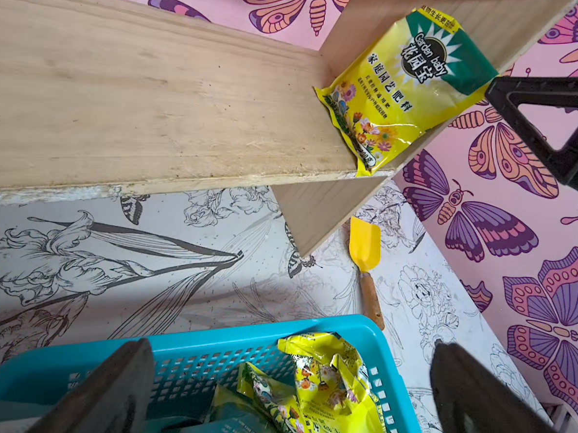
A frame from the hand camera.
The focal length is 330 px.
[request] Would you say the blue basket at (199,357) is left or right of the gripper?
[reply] left
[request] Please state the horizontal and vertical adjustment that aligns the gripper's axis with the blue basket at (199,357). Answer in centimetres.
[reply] left by 7.8 cm and down by 16.3 cm
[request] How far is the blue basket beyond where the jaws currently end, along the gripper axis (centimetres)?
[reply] 11.7 cm
